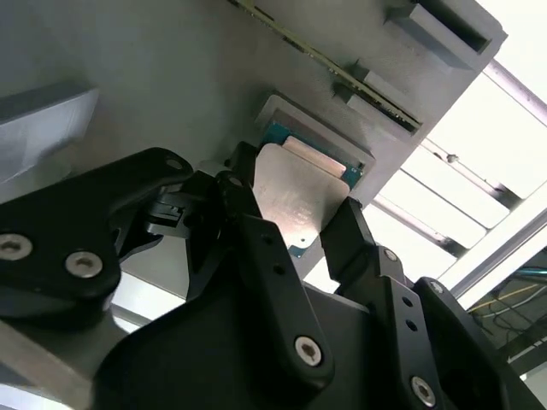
the surface at x=114, y=326 z-depth = 6.4 cm
the surface at x=461, y=13 observed depth = 11.8 cm
the surface at x=61, y=148 distance to camera = 15.2 cm
